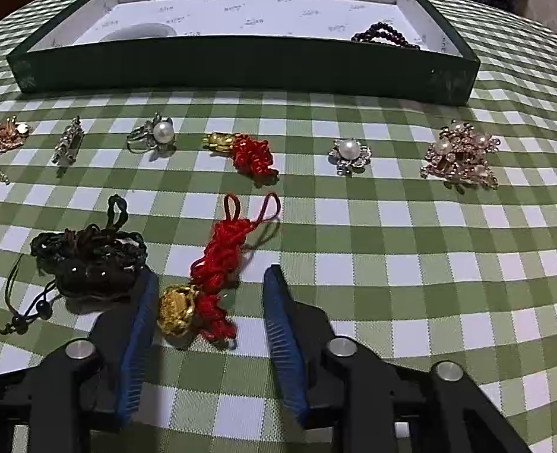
From the viewpoint of this photo, the tray located at 243,69 is 20.5 centimeters away.
The camera is separated from the red knotted charm located at 216,266 by 12.5 centimeters.
The distance between the lens and the spot at pixel 294,309 is 10.0 centimeters.
From the lens, the spot at pixel 169,10 is about 30.9 centimeters away.
The spot at pixel 216,118 sits 19.6 centimeters from the camera.
Going straight from the red knotted charm located at 216,266 to the tray located at 243,69 covers 13.4 centimeters.
The estimated distance from the spot at pixel 439,167 to the spot at pixel 169,10 is 29.9 centimeters.
Seen from the camera, the spot at pixel 96,37 lies at a depth of 27.7 centimeters.
